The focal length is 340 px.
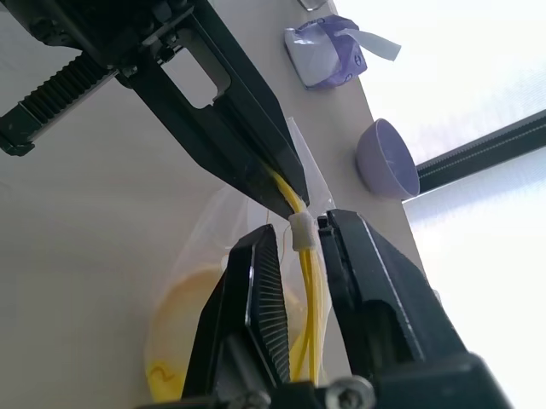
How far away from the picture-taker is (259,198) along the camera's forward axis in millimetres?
127

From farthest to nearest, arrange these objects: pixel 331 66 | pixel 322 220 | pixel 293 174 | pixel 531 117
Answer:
1. pixel 531 117
2. pixel 331 66
3. pixel 293 174
4. pixel 322 220

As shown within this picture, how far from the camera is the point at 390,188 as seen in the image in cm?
47.7

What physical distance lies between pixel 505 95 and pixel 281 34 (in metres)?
0.524

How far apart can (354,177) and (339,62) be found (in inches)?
6.85

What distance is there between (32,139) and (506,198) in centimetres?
83.0

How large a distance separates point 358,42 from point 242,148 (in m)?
0.420

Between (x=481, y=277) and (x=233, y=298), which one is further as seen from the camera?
(x=481, y=277)

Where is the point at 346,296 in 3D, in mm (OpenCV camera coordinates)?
(15, 18, 65)

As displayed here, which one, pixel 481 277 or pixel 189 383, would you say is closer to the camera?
pixel 189 383

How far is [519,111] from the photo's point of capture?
2.290 ft

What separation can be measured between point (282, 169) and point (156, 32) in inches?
2.40

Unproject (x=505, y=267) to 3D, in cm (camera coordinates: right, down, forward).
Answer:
(50.1, 13.6, 70.2)

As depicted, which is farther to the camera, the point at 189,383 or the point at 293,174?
the point at 293,174

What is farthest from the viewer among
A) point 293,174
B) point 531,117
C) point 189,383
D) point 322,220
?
point 531,117

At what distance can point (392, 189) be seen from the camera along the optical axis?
0.478 meters

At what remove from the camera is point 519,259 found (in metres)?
0.690

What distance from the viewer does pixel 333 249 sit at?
7.5 cm

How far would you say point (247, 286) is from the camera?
0.074 metres

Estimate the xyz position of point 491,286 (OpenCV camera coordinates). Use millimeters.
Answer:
(484, 180, 719)

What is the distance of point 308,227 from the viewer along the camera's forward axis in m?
0.102

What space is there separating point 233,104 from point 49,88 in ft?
0.199

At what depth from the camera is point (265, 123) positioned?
4.56 inches
